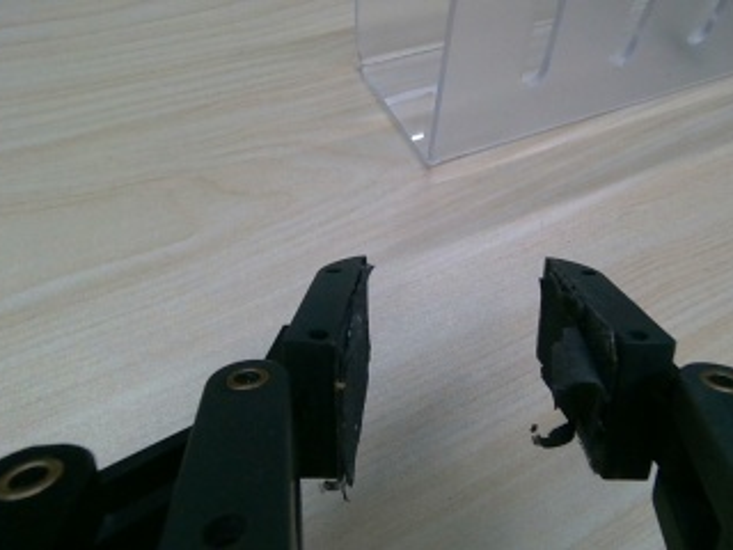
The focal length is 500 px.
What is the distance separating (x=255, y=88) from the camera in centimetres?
21.1

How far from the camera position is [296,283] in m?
0.160

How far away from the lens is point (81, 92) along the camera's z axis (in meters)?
0.208

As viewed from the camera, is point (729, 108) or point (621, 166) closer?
point (621, 166)

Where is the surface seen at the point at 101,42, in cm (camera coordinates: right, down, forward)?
(-11.4, -10.1, 22.6)

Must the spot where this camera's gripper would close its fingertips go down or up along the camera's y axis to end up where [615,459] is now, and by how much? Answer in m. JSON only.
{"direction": "down", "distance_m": 0.021}

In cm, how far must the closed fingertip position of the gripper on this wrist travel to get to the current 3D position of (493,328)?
4.4

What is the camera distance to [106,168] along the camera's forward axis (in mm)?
185

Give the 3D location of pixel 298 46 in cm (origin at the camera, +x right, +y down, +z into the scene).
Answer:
(-3.0, -10.3, 22.8)

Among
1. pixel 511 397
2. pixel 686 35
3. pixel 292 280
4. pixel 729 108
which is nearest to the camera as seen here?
pixel 511 397

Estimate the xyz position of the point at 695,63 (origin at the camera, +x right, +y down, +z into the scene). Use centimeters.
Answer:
(14.1, -9.1, 19.9)

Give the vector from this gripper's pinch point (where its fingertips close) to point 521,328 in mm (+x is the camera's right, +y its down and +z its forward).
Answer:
(27, 9, 39)

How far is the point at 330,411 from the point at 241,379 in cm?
1.4

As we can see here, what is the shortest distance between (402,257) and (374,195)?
0.093 feet

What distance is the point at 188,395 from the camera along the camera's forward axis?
0.460 feet

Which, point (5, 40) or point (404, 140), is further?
point (5, 40)

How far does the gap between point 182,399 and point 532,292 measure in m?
0.109

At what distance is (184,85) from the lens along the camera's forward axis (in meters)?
0.211

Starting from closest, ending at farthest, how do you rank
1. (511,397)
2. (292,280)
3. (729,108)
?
(511,397)
(292,280)
(729,108)

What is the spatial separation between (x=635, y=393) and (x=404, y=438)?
74 millimetres

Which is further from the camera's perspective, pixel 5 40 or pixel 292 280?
pixel 5 40

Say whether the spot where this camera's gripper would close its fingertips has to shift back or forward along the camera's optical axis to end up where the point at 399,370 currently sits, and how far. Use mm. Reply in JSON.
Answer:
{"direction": "forward", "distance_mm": 32}

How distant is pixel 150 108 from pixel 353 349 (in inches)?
6.45

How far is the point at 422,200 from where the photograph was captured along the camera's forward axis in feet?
0.586

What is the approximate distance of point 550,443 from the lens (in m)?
0.129

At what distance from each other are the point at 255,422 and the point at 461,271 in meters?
0.111

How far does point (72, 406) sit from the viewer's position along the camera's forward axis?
13.9 centimetres
